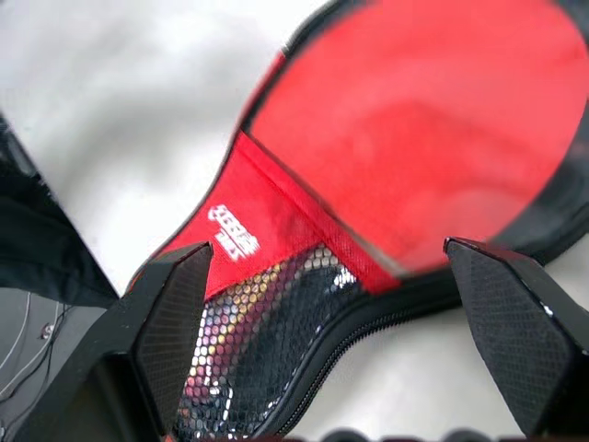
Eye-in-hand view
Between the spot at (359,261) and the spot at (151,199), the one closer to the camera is the spot at (359,261).
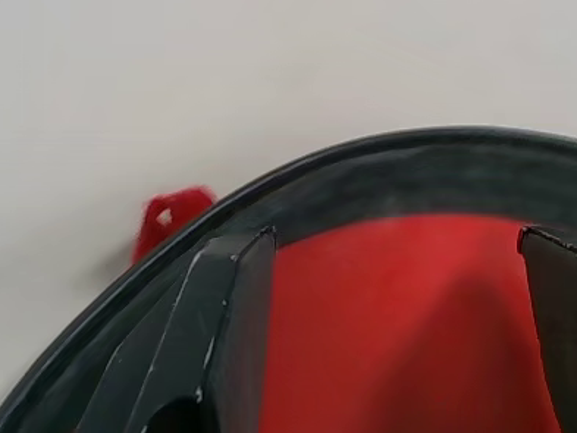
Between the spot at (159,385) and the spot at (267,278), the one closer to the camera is the spot at (159,385).
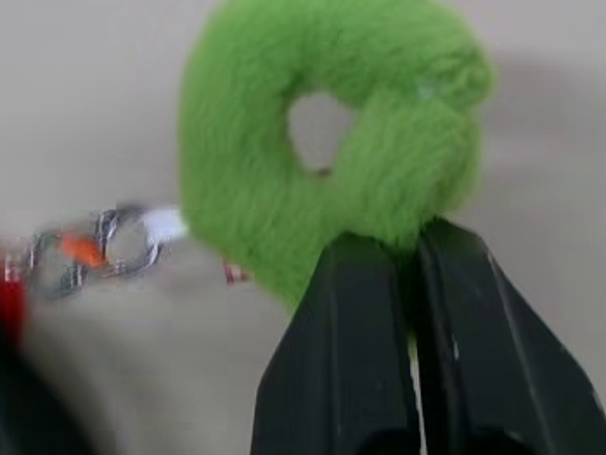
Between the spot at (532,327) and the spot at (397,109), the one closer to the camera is the spot at (532,327).
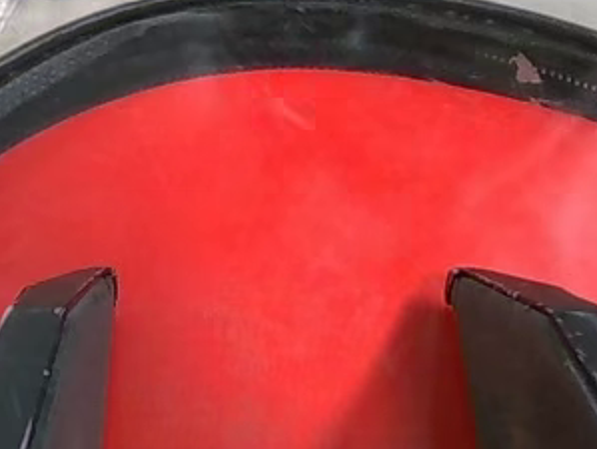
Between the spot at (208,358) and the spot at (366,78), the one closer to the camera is the spot at (208,358).
